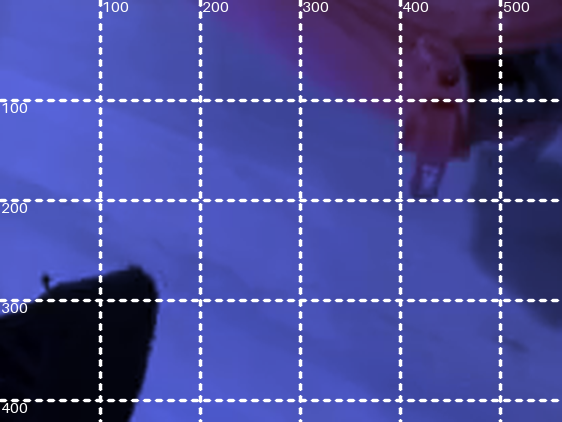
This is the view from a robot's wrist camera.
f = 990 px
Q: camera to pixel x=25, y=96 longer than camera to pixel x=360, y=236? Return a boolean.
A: True
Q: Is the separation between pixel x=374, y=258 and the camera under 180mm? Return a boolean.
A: False
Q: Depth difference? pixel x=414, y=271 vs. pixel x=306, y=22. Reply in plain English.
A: 91mm more distance.
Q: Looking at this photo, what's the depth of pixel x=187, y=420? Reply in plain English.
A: Somewhere near 415mm.
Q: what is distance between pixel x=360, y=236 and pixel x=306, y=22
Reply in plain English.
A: Estimated: 117mm.
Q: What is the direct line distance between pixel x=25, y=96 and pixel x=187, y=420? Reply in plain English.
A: Around 153mm.
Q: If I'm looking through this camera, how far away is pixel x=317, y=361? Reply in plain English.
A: Pixel x=317, y=361 sits about 368mm away.
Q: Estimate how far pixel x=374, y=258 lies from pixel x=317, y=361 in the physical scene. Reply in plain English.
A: Best guess: 50mm.
